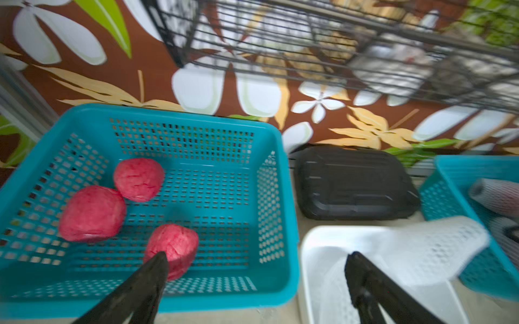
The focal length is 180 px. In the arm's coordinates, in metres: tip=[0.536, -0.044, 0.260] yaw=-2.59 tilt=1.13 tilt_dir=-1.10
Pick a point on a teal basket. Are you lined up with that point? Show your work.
Teal basket: pixel (224, 195)
Where the gripper would land, going straight down: (234, 288)
Offset right in the image ≈ -0.025 m
Offset up in the image ≈ 0.149 m
Image right, in the arm's axes = (cos(yaw), sin(yaw)) = (cos(-2.59), sin(-2.59)) = (-0.852, -0.524)
Image up, in the arm's axes = (-sin(yaw), cos(yaw)) = (0.524, -0.852)
Move = offset right * image right + offset up * image up = -0.025 * (-0.852, -0.524) + 0.149 * (0.524, -0.852) = (0.099, -0.114) m
Target = tip + move = (0.536, -0.044) + (0.099, -0.114) = (0.635, -0.158) m
Distance to move = sqrt(0.099^2 + (-0.114)^2) = 0.151 m
Lined up (within 0.02 m)? 0.151 >= 0.02, so no
